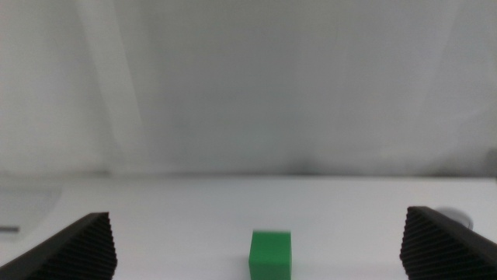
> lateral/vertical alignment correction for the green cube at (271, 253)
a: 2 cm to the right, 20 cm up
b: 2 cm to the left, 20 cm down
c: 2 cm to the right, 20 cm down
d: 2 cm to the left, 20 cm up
c: 2 cm to the right, 20 cm down
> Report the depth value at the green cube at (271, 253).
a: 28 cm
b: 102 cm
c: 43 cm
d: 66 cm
c: 43 cm
